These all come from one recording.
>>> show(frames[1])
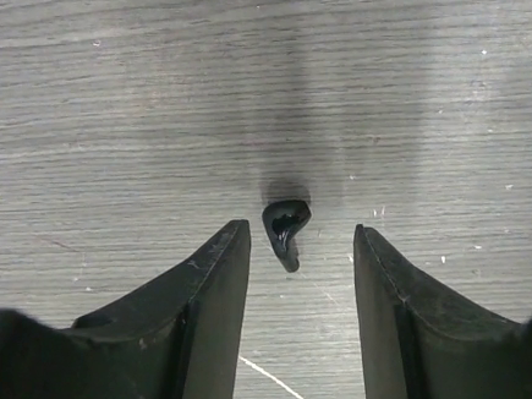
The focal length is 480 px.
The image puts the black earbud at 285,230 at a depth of 15.8 cm.
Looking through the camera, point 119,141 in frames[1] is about 15.8 cm away.
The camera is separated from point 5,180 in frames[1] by 17.0 cm.
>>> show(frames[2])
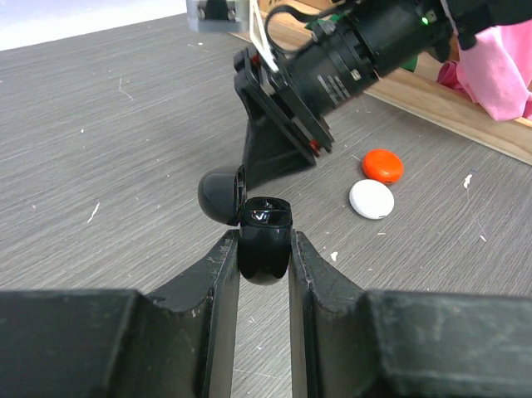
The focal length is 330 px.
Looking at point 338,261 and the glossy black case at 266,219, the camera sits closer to the glossy black case at 266,219.
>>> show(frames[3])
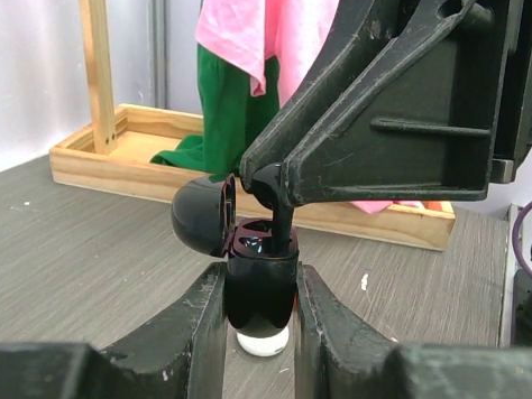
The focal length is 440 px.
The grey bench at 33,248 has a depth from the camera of 50.7 cm.
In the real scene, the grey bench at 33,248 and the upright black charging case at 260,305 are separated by 47.2 cm, point to point.
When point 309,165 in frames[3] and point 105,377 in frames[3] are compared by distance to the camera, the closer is point 105,377 in frames[3].
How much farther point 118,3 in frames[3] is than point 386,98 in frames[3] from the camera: 68.1 cm.
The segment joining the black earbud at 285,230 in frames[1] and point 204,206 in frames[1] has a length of 3.1 cm.
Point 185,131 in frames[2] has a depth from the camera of 40.3 cm.
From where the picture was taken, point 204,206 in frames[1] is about 17.0 cm away.
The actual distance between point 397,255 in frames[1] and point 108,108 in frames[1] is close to 9.8 cm.
